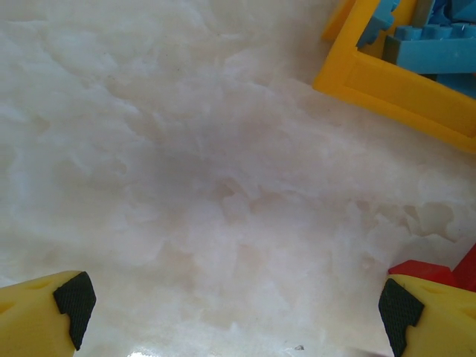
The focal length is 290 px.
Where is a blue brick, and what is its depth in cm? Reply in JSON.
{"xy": [433, 48], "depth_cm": 17.1}
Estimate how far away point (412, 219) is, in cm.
20.5
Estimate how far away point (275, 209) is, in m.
0.192
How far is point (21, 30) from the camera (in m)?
0.184
